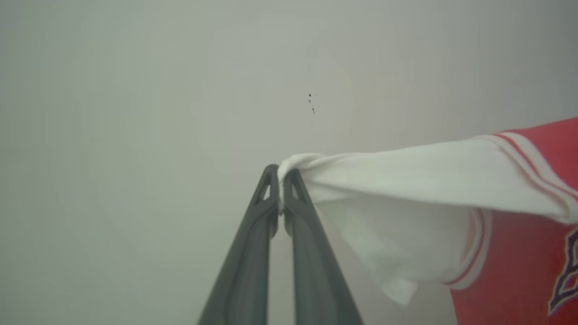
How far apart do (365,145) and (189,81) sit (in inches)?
13.40

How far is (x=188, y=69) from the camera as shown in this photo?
15.91 inches

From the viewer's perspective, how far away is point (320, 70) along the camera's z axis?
382mm

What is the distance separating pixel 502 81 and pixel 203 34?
56.1 cm

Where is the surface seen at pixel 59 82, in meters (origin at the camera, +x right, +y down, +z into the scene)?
(-0.410, -0.132, 0.376)

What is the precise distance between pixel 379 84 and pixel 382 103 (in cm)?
3.3

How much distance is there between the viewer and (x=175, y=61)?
1.317 ft

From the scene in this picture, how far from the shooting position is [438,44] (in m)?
0.385

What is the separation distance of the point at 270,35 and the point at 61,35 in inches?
14.80

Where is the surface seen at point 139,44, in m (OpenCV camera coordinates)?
(-0.271, -0.204, 0.392)

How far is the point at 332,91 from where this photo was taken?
385mm

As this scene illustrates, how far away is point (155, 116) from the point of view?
0.407m

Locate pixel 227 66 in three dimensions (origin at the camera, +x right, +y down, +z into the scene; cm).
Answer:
(-10.9, -16.2, 39.8)

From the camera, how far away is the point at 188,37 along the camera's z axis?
400 mm

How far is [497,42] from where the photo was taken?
1.284ft

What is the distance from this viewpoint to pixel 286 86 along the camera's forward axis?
1.256 feet

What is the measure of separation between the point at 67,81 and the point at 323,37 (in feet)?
1.530

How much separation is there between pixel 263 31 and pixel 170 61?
0.582 ft
